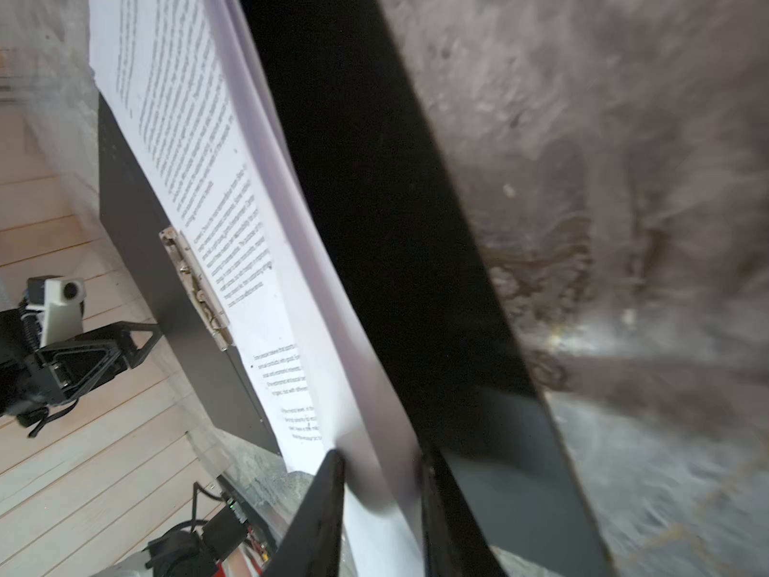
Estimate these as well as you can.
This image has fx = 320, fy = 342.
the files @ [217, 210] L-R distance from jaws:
8.2 centimetres to the left.
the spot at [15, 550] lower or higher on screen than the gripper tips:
Lower.
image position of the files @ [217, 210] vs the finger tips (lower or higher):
Higher.
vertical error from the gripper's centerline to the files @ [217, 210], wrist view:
4.3 centimetres up.
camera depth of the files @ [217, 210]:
17.0 centimetres.
